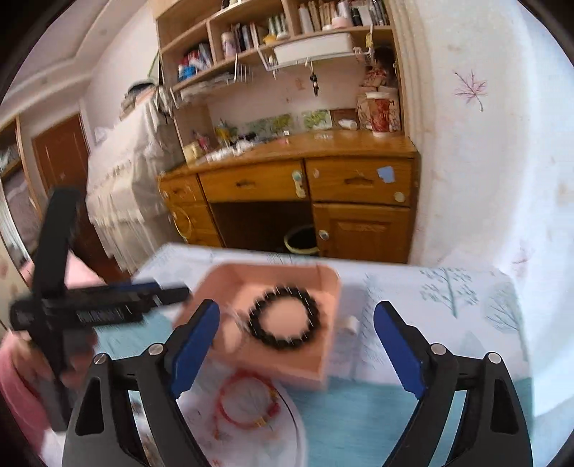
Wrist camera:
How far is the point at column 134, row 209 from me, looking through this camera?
About 1.309 m

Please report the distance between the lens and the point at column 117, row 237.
About 1.644 m

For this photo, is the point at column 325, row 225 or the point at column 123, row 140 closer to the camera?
The point at column 325, row 225

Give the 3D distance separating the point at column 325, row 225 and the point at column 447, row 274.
About 0.494 m

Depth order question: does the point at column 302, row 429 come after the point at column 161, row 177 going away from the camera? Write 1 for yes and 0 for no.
0

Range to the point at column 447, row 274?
About 0.294 m

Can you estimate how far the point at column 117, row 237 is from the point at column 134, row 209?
About 0.667 m

